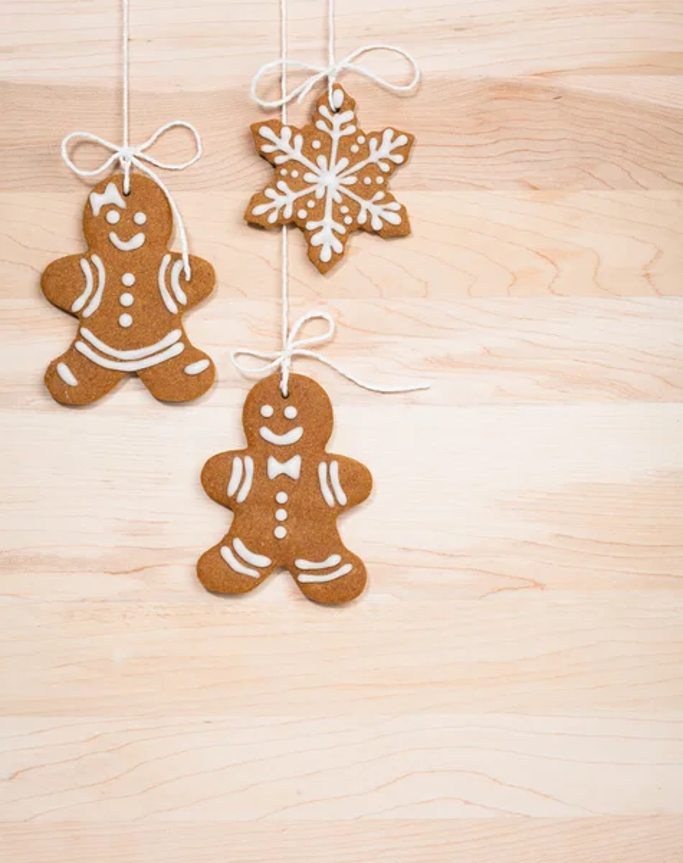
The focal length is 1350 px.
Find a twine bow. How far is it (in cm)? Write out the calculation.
Pixel: (304, 351)
Edges: (230, 351), (427, 386)
Size in pixels = sqrt((427 - 230)^2 + (386 - 351)^2) = 200 px
Physical size ≈ 8.1 cm
Distance = focal length * physical size / size in pixels = 1350 * 8.1 / 200 = 54.7 cm
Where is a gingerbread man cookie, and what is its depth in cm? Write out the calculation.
Pixel: (286, 498)
Edges: (292, 374), (304, 593)
Size in pixels = sqrt((304 - 292)^2 + (593 - 374)^2) = 219 px
Physical size ≈ 8.7 cm
Distance = focal length * physical size / size in pixels = 1350 * 8.7 / 219 = 53.6 cm
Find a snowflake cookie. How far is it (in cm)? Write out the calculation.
Pixel: (329, 179)
Edges: (252, 130), (409, 227)
Size in pixels = sqrt((409 - 252)^2 + (227 - 130)^2) = 185 px
Physical size ≈ 7.5 cm
Distance = focal length * physical size / size in pixels = 1350 * 7.5 / 185 = 54.7 cm
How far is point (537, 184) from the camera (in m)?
0.556
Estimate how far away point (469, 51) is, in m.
0.556
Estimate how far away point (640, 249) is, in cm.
55.5
